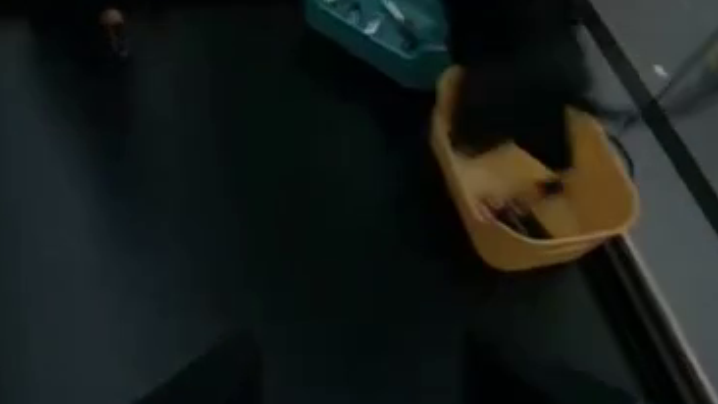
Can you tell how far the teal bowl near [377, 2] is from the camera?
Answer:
I'd estimate 0.587 m.
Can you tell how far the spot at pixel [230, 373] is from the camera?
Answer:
I'd estimate 0.082 m.
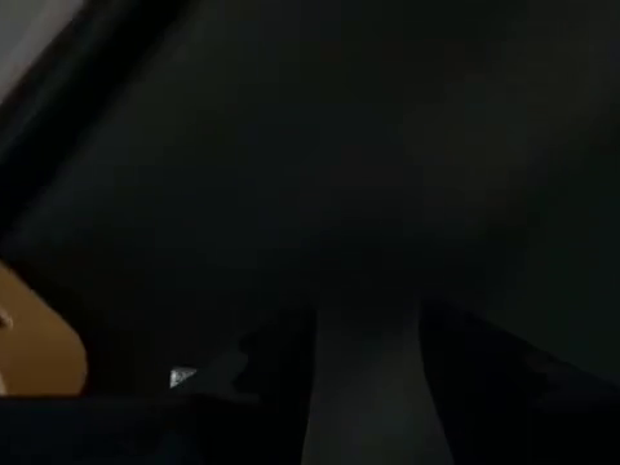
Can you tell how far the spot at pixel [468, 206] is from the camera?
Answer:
I'd estimate 0.169 m.
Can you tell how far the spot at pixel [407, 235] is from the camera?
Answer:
I'd estimate 0.172 m.
